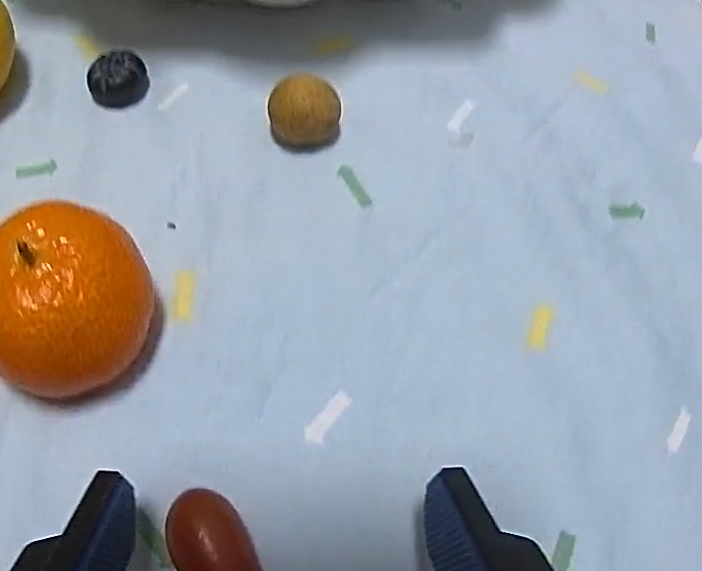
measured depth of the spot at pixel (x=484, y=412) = 149 mm
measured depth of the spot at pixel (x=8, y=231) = 126 mm
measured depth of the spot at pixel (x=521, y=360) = 158 mm
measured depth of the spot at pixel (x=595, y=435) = 148 mm
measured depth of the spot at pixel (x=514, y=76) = 214 mm
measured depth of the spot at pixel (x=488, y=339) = 160 mm
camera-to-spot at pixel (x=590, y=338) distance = 162 mm
